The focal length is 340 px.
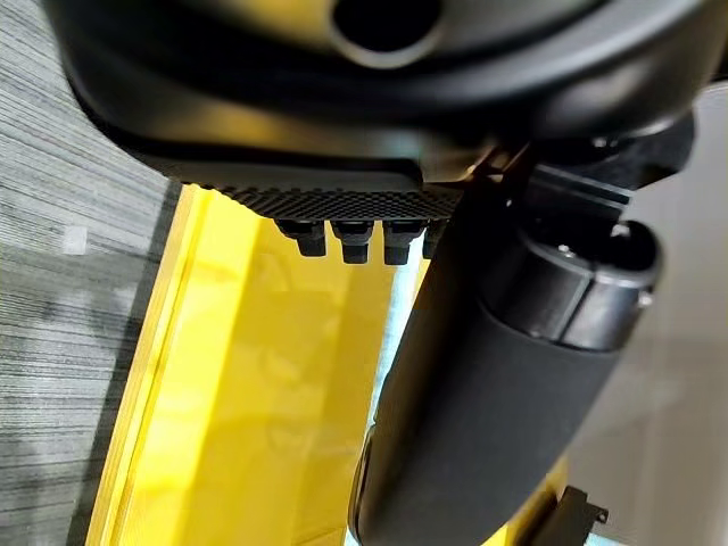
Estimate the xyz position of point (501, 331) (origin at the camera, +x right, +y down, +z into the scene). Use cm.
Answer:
(2.1, 0.8, 6.2)

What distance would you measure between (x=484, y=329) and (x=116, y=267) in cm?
67.3

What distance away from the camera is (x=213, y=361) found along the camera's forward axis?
0.488 meters

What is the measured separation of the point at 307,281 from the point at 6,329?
414 millimetres

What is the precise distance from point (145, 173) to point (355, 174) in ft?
2.204

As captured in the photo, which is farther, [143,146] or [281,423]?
[281,423]

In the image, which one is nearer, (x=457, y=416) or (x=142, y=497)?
(x=457, y=416)

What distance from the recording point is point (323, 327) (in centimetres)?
65.5

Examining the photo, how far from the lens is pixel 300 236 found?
5.94 inches

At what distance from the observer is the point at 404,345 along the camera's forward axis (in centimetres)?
8.4

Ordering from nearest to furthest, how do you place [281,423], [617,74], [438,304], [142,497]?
[617,74] < [438,304] < [142,497] < [281,423]

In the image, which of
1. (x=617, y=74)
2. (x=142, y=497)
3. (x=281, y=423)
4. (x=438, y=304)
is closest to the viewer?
(x=617, y=74)

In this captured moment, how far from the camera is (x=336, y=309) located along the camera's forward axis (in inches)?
26.83

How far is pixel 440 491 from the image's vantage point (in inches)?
3.33

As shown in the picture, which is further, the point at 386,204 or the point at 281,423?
the point at 281,423

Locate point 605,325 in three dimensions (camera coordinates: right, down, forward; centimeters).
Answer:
(3.7, 0.6, 5.9)

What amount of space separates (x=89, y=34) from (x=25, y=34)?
2.233 feet

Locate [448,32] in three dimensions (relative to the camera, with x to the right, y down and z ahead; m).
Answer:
(0.008, -0.031, 0.042)

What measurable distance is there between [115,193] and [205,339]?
11.72 inches

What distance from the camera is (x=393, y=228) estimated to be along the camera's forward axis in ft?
0.452

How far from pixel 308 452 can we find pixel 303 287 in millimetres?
311

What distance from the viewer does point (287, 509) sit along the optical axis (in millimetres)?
617

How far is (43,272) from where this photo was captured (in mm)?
490
